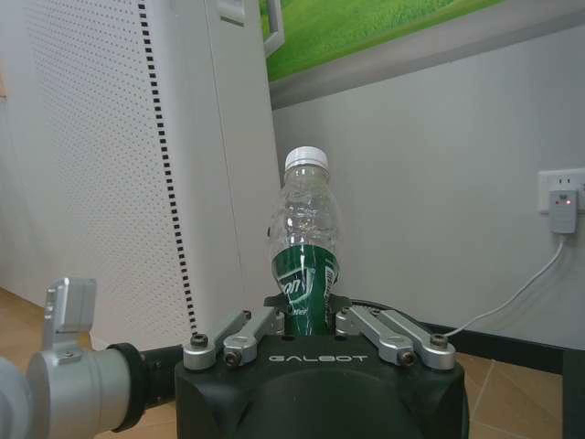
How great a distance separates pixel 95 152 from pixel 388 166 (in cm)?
69.9

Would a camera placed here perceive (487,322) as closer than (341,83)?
Yes

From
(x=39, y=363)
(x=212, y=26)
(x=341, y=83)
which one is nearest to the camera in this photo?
(x=39, y=363)

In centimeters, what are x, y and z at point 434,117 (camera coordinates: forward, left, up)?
(83.3, -33.9, 24.4)

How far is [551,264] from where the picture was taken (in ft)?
2.432

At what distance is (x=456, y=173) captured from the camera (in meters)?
0.827

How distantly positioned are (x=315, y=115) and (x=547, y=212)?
0.618 m

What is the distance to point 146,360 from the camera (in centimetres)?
29.6

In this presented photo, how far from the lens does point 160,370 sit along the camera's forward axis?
29.8 cm

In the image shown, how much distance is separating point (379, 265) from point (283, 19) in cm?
76.4

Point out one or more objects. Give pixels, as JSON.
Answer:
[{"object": "bottle", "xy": [305, 246]}]

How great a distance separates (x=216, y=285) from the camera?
69.7 cm

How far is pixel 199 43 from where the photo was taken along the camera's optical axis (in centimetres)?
66.7

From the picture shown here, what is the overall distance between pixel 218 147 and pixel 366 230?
1.627 feet

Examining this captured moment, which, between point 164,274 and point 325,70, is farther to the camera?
point 325,70

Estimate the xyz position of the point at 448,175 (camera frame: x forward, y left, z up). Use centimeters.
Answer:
(84.0, -37.4, 11.1)

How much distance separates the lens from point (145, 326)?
31.48 inches

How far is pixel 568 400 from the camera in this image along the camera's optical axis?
57.1 cm
